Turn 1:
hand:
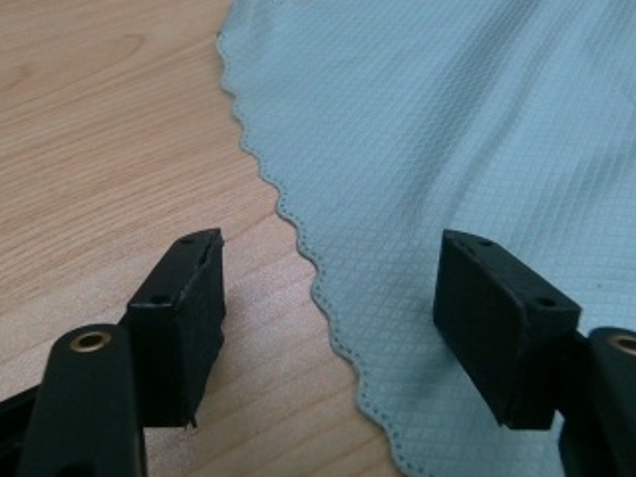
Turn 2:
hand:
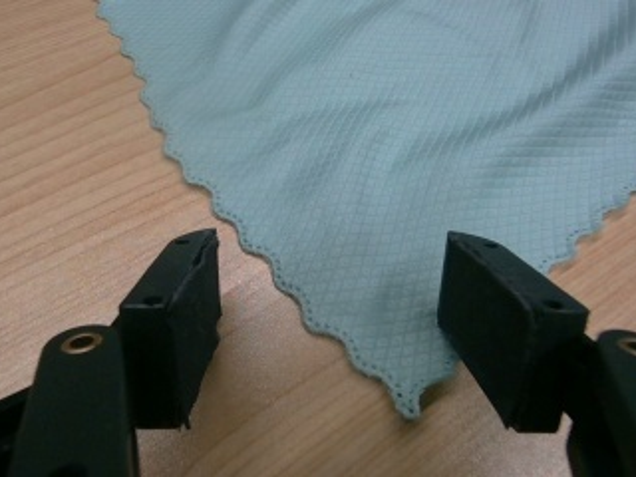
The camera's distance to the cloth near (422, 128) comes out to 14.0 centimeters.
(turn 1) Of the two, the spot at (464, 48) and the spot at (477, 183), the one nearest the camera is the spot at (477, 183).
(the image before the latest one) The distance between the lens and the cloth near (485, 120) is 14.5 centimeters.
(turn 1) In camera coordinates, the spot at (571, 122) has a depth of 14.6 centimeters.
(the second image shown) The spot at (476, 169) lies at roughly 13.3 centimeters from the camera.
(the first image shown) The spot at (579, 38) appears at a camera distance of 17.0 centimeters.
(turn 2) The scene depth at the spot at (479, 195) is 12.8 centimeters.
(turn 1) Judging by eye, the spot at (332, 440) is 9.3 centimeters from the camera.
